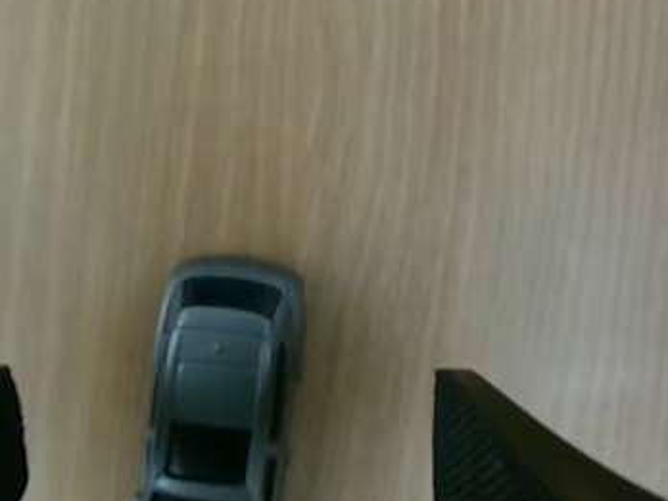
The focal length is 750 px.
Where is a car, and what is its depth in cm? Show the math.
Position in the image: (227, 346)
Edge pixels: (147, 438), (288, 454)
Apparent span = √((288 − 147)² + (454 − 438)²) = 142 px
Physical span ≈ 2.4 cm
Distance = focal length × physical span ÷ apparent span = 750 × 2.4 ÷ 142 = 12.7 cm
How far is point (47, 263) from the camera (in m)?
0.146
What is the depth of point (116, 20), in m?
0.147
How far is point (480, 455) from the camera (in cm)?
9.5
